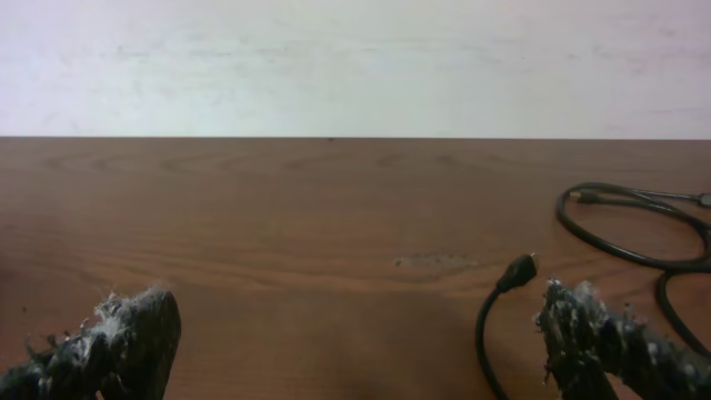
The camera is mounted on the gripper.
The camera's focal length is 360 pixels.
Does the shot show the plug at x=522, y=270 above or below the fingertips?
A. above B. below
A
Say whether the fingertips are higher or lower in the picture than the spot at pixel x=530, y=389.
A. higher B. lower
A
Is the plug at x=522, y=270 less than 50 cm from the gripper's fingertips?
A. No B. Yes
B
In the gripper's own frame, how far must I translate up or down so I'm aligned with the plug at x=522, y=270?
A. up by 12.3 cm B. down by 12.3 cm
B
